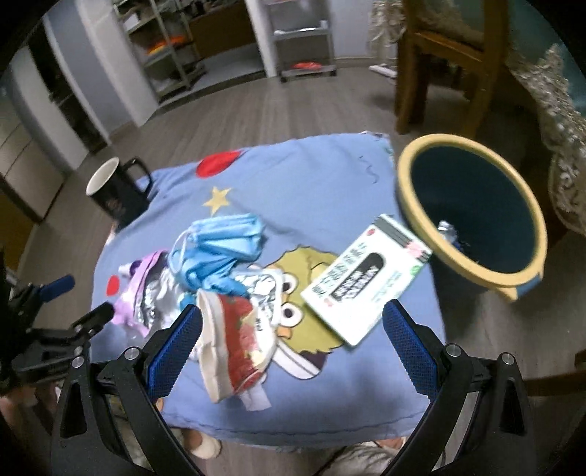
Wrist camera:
(1) Which is the far one, the spot at pixel x=337, y=420 or the spot at pixel x=288, y=216? Answer in a sentence.
Solution: As for the spot at pixel x=337, y=420 and the spot at pixel x=288, y=216, the farther away is the spot at pixel x=288, y=216.
(2) Given the spot at pixel x=476, y=208 and the spot at pixel x=262, y=56, return the one farther from the camera. Answer in a sentence.
Solution: Out of the spot at pixel x=476, y=208 and the spot at pixel x=262, y=56, the one further from the camera is the spot at pixel x=262, y=56.
(3) Quick one: depth of the spot at pixel x=128, y=237? A rough figure will do. Answer in a sentence.
Solution: The distance between the lens and the spot at pixel x=128, y=237 is 13 inches.
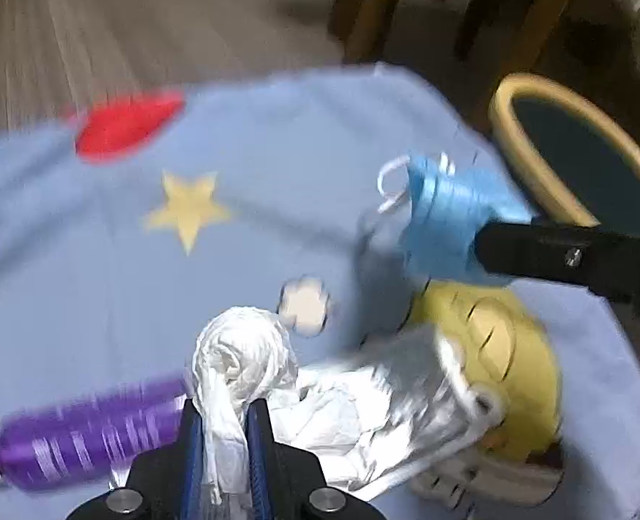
(4) Which is the far one, the spot at pixel x=54, y=291 or the spot at pixel x=427, y=341? Answer in a sentence.
Solution: As for the spot at pixel x=54, y=291 and the spot at pixel x=427, y=341, the farther away is the spot at pixel x=427, y=341.
(5) Given the spot at pixel x=25, y=494 and the spot at pixel x=67, y=379, return the one farther from the camera. Answer in a sentence.
Solution: Out of the spot at pixel x=25, y=494 and the spot at pixel x=67, y=379, the one further from the camera is the spot at pixel x=67, y=379.
(6) Quick one: depth of the spot at pixel x=138, y=333? A rough figure will do. Answer in a sentence.
Solution: The distance between the lens and the spot at pixel x=138, y=333 is 8 inches.
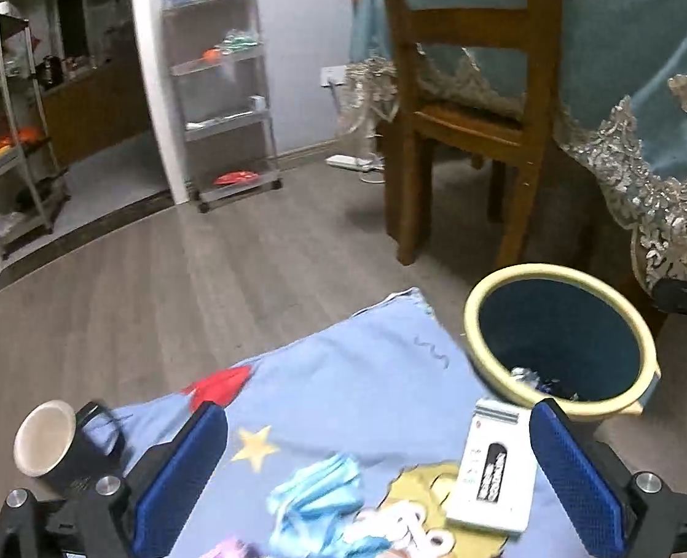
(7) Which is the far one, the spot at pixel x=585, y=253 or the spot at pixel x=327, y=415? Answer in a sentence.
Solution: As for the spot at pixel x=585, y=253 and the spot at pixel x=327, y=415, the farther away is the spot at pixel x=585, y=253.
(8) Given the spot at pixel x=346, y=375 and the spot at pixel x=273, y=187, return the one farther from the camera. Answer in a sentence.
Solution: Out of the spot at pixel x=346, y=375 and the spot at pixel x=273, y=187, the one further from the camera is the spot at pixel x=273, y=187.
(9) Quick one: depth of the spot at pixel x=555, y=547? A rough figure will do. Answer in a sentence.
Solution: The distance between the lens and the spot at pixel x=555, y=547 is 9 inches.
